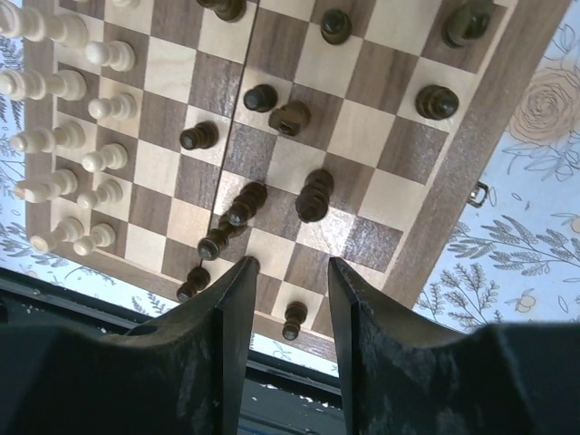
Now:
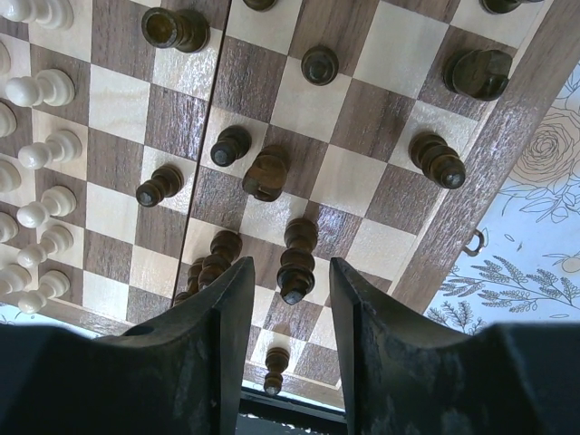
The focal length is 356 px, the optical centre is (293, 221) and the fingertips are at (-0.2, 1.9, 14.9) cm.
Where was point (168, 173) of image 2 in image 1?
[206, 126]
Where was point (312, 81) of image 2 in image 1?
[328, 39]
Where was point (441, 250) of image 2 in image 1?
[449, 199]
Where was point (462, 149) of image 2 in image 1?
[462, 100]
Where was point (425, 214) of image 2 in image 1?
[431, 164]
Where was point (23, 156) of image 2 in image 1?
[92, 106]
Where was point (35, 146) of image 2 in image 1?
[102, 100]
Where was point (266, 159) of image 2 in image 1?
[289, 106]
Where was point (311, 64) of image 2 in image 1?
[326, 18]
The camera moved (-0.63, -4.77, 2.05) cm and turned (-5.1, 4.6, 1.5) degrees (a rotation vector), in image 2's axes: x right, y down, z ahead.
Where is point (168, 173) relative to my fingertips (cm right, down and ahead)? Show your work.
Match in image 1: (206, 126)
Lens distortion: small
Corrected for the turn = (206, 126) rotated by (5.1, -4.6, -1.5) degrees = (169, 91)
Shift in y = 91 − 173 = -82 px
Pixels from centre = 91 − 221 = -130 px
Depth = (focal length × move down − pixels from centre × move ahead) ÷ shift = (356 × (-4.77) − (-130) × 2.05) ÷ (-82) = (-1698.12 − (-266.5)) ÷ (-82) = -1431.62 ÷ (-82) = 17.5 cm
Right of the camera = (x − centre x) × depth ÷ focal length = (168 − 293) × 17.5 ÷ 356 = -6.1 cm
Down from the camera = (y − centre y) × depth ÷ focal length = (173 − 221) × 17.5 ÷ 356 = -2.4 cm
From the fingertips = (right, down, depth) − fingertips = (-6.1, -2.4, 17.5) − (-0.2, 1.9, 14.9) = (-5.9, -4.3, 2.6) cm
Between the fingers? no
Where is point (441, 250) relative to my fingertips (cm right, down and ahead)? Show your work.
Match in image 1: (449, 199)
Lens distortion: small
Corrected for the turn = (449, 199) rotated by (5.1, -4.6, -1.5) degrees = (416, 164)
Shift in y = 164 − 250 = -86 px
Pixels from centre = 164 − 221 = -57 px
Depth = (focal length × move down − pixels from centre × move ahead) ÷ shift = (356 × (-4.77) − (-57) × 2.05) ÷ (-86) = (-1698.12 − (-116.85)) ÷ (-86) = -1581.27 ÷ (-86) = 18.4 cm
Right of the camera = (x − centre x) × depth ÷ focal length = (441 − 293) × 18.4 ÷ 356 = 7.6 cm
Down from the camera = (y − centre y) × depth ÷ focal length = (250 − 221) × 18.4 ÷ 356 = 1.5 cm
From the fingertips = (right, down, depth) − fingertips = (7.6, 1.5, 18.4) − (-0.2, 1.9, 14.9) = (7.8, -0.4, 3.5) cm
Between the fingers? no
